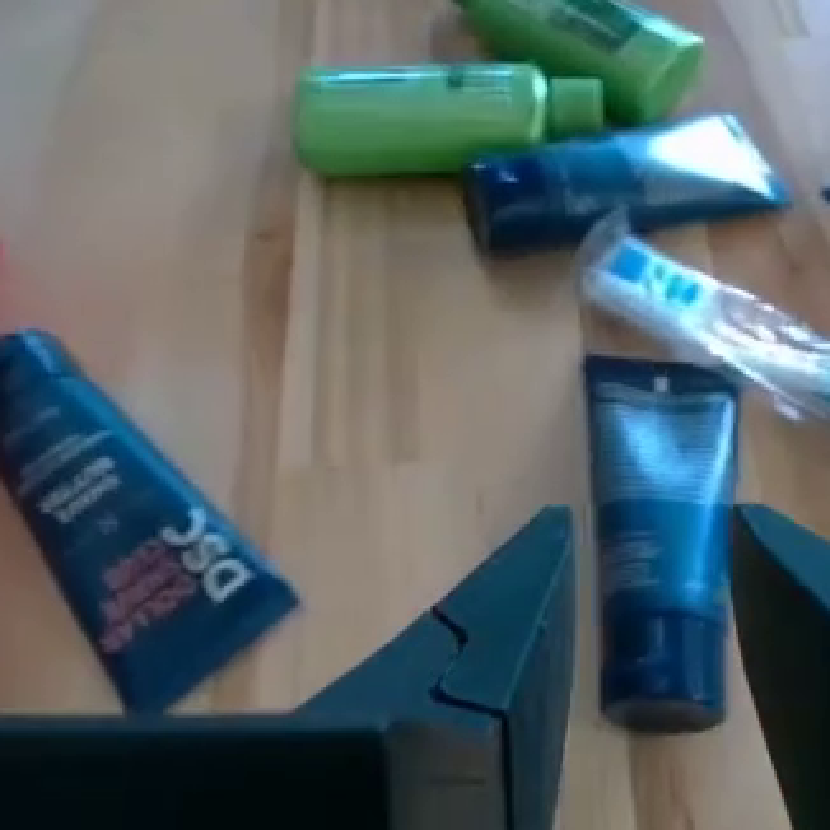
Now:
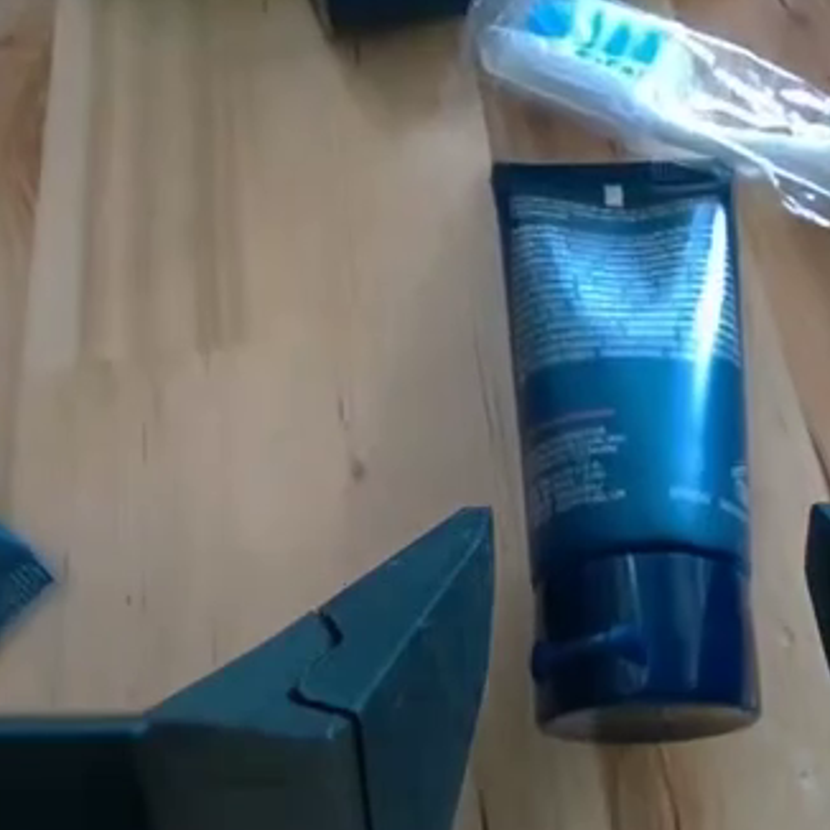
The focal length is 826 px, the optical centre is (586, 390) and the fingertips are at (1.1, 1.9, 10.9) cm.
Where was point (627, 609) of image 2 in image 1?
[656, 646]
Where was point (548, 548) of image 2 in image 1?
[613, 610]
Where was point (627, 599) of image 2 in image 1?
[656, 641]
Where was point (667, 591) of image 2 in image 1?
[680, 638]
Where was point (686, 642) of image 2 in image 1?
[688, 667]
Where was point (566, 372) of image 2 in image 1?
[627, 505]
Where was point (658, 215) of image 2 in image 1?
[689, 402]
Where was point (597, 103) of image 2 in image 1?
[654, 324]
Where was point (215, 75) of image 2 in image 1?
[401, 271]
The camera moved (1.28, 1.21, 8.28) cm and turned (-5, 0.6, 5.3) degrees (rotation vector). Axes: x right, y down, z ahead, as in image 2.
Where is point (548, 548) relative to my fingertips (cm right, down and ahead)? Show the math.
Same point in image 1: (613, 610)
Lens distortion: small
With the camera's turn undone = (613, 610) rotated by (5, -0.6, -5.3) degrees = (620, 531)
Shift in x = 620 − 548 = 72 px
Pixels from centre = 620 − 586 = 34 px
Depth = (focal length × move right − pixels from centre × move ahead) ÷ shift = (826 × 1.28 − 34 × 8.28) ÷ 72 = (1057.28 − 281.52) ÷ 72 = 775.76 ÷ 72 = 10.8 cm
Right of the camera = (x − centre x) × depth ÷ focal length = (548 − 586) × 10.8 ÷ 826 = -0.5 cm
Down from the camera = (y − centre y) × depth ÷ focal length = (548 − 390) × 10.8 ÷ 826 = 2.1 cm
From the fingertips = (right, down, depth) − fingertips = (-0.5, 2.1, 10.8) − (1.1, 1.9, 10.9) = (-1.6, 0.2, -0.1) cm
Is that point where the fingertips would close? yes
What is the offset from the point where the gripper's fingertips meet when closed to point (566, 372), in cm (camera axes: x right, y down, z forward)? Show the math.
Same point in image 1: (627, 505)
Lens distortion: small
With the camera's turn undone = (627, 505) rotated by (5, -0.6, -5.3) degrees = (625, 428)
Shift in x = 625 − 566 = 59 px
Pixels from centre = 625 − 586 = 39 px
Depth = (focal length × move right − pixels from centre × move ahead) ÷ shift = (826 × 1.28 − 39 × 8.28) ÷ 59 = (1057.28 − 322.92) ÷ 59 = 734.36 ÷ 59 = 12.4 cm
Right of the camera = (x − centre x) × depth ÷ focal length = (566 − 586) × 12.4 ÷ 826 = -0.3 cm
Down from the camera = (y − centre y) × depth ÷ focal length = (372 − 390) × 12.4 ÷ 826 = -0.3 cm
From the fingertips = (right, down, depth) − fingertips = (-0.3, -0.3, 12.4) − (1.1, 1.9, 10.9) = (-1.4, -2.2, 1.5) cm
Is that point where the fingertips would close? no
